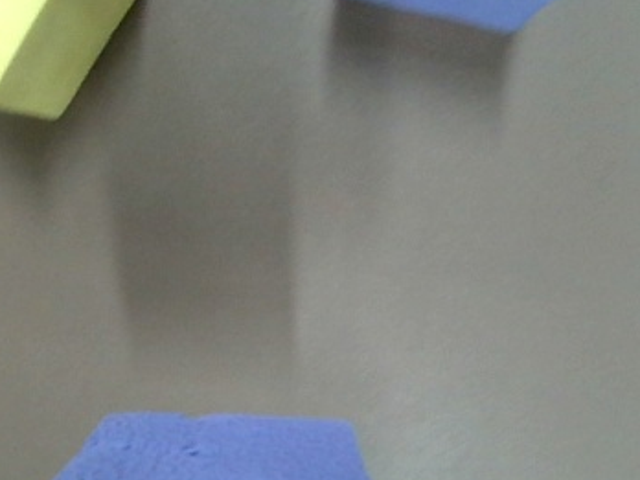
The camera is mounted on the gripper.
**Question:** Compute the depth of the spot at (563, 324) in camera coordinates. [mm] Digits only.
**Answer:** 265

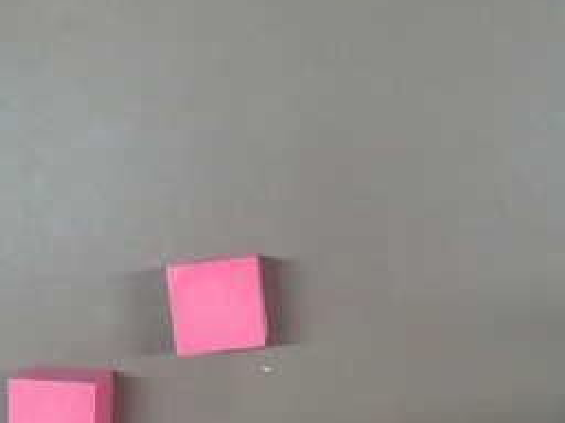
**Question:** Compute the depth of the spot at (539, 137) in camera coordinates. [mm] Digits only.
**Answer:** 618

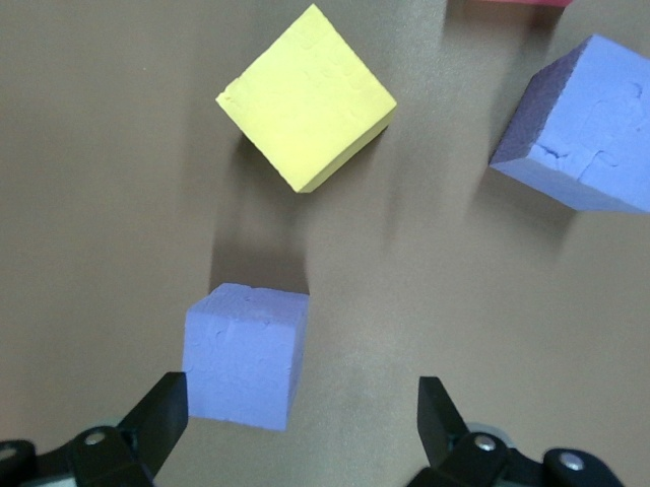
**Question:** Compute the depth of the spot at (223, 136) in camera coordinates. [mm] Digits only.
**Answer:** 247

